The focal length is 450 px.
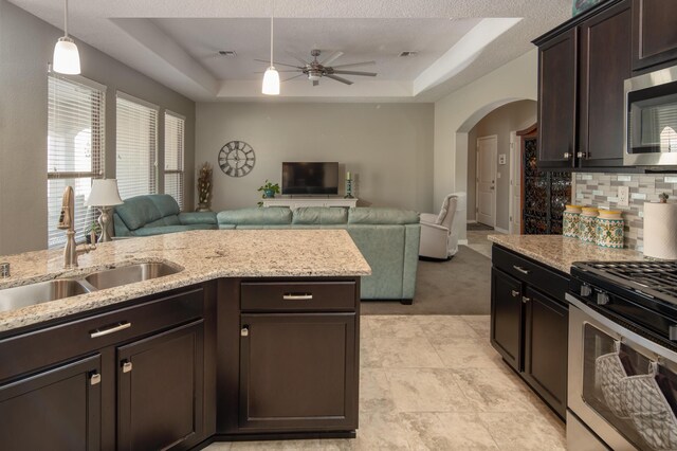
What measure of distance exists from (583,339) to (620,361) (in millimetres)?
251

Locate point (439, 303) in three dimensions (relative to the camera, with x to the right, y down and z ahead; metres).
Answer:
(1.03, 0.79, 4.56)

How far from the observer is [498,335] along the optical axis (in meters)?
3.00

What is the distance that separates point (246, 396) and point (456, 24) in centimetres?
460

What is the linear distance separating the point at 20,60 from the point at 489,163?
9207mm

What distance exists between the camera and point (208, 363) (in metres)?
2.01

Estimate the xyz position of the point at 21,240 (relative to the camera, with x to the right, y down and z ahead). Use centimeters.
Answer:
(-270, 13, 380)

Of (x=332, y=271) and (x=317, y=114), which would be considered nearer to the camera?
(x=332, y=271)

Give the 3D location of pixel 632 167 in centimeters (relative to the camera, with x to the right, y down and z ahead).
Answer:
(138, -27, 210)

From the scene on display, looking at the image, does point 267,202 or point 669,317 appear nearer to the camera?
point 669,317

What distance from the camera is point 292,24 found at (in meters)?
5.07

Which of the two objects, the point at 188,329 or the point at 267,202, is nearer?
the point at 188,329

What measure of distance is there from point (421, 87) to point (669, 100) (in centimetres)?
600

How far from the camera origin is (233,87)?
8070mm

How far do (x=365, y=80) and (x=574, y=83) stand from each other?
5700 mm

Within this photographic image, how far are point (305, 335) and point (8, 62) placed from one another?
341 centimetres

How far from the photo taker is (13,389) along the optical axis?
1.37 m

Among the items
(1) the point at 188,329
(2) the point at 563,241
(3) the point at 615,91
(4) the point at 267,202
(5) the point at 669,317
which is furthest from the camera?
(4) the point at 267,202

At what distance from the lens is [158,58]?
17.7 feet

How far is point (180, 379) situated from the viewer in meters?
1.89

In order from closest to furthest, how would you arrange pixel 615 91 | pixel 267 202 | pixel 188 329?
pixel 188 329
pixel 615 91
pixel 267 202

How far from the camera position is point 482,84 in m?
6.45

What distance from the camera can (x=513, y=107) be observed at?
30.2 ft
